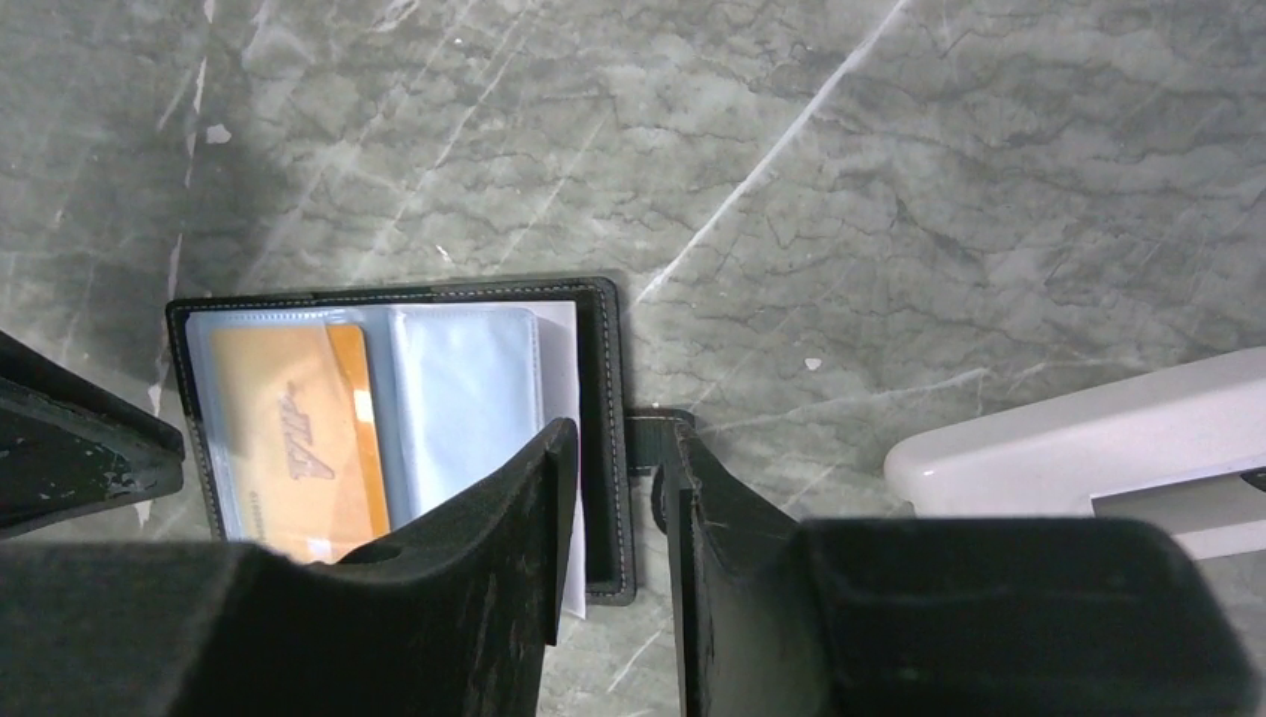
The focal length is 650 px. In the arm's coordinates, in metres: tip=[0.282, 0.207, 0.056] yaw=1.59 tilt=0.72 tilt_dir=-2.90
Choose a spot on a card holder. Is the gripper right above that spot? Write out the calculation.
Card holder: at (370, 306)
Where the gripper would land: (658, 388)
Error right in the picture ≈ -0.088 m
Error up in the picture ≈ 0.025 m
Picture right, in the arm's axes = (cos(yaw), sin(yaw)) = (cos(1.59), sin(1.59)) = (-0.019, 1.000)
Picture up, in the arm's axes = (-sin(yaw), cos(yaw)) = (-1.000, -0.019)
Move = error right * picture right + error up * picture up = -0.088 * (-0.019, 1.000) + 0.025 * (-1.000, -0.019) = (-0.023, -0.088) m
Target = tip + move = (0.282, 0.207) + (-0.023, -0.088) = (0.259, 0.119) m
Length of the move = sqrt((-0.023)^2 + (-0.088)^2) = 0.091 m
Lined up (within 0.02 m)? 0.091 >= 0.02, so no
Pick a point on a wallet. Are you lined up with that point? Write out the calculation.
Wallet: at (357, 414)
Where the gripper would land: (658, 388)
Error right in the picture ≈ -0.093 m
Error up in the picture ≈ -0.009 m
Picture right, in the arm's axes = (cos(yaw), sin(yaw)) = (cos(1.59), sin(1.59)) = (-0.019, 1.000)
Picture up, in the arm's axes = (-sin(yaw), cos(yaw)) = (-1.000, -0.019)
Move = error right * picture right + error up * picture up = -0.093 * (-0.019, 1.000) + (-0.009) * (-1.000, -0.019) = (0.011, -0.093) m
Target = tip + move = (0.282, 0.207) + (0.011, -0.093) = (0.293, 0.114) m
Length of the move = sqrt(0.011^2 + (-0.093)^2) = 0.094 m
Lined up (within 0.02 m)? 0.094 >= 0.02, so no
